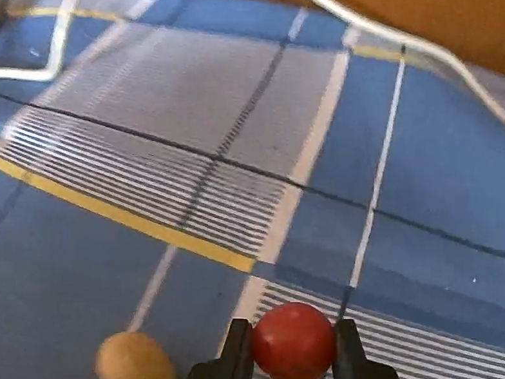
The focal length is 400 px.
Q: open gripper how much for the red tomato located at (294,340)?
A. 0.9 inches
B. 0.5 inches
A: A.
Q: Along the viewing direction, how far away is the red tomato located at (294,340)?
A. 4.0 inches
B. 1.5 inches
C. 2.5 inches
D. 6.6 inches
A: A.
